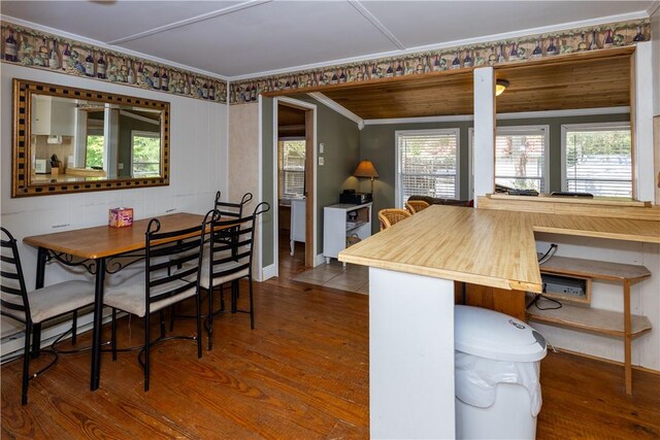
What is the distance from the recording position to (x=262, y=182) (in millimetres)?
3943

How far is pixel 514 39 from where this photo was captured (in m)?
2.62

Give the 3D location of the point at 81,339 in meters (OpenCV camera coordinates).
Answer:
(-1.87, 0.90, 2.70)

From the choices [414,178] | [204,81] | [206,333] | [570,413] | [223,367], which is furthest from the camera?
[414,178]

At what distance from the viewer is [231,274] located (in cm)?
272

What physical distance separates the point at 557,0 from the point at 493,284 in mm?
1996

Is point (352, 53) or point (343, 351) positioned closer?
point (343, 351)

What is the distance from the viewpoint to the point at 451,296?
1.25 m

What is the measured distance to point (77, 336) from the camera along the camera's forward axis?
2.75 m

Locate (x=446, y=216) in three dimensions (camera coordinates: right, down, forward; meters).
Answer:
(0.78, -0.02, 2.41)

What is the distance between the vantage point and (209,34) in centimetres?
268

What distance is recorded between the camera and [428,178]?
6066 millimetres

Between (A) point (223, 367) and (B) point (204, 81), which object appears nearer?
(A) point (223, 367)

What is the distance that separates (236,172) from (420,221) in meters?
2.54

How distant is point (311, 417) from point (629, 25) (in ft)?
10.1

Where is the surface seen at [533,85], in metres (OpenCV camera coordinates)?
(2.36, -1.56, 4.16)

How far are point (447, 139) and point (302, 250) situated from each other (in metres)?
2.98

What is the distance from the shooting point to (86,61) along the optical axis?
276cm

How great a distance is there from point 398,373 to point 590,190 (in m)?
5.10

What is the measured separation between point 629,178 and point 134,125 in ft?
19.6

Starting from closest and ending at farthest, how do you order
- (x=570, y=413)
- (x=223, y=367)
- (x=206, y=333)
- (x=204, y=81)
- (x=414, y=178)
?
(x=570, y=413) < (x=223, y=367) < (x=206, y=333) < (x=204, y=81) < (x=414, y=178)

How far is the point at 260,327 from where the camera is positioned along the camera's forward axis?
290 cm

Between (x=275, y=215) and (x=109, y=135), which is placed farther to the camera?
(x=275, y=215)
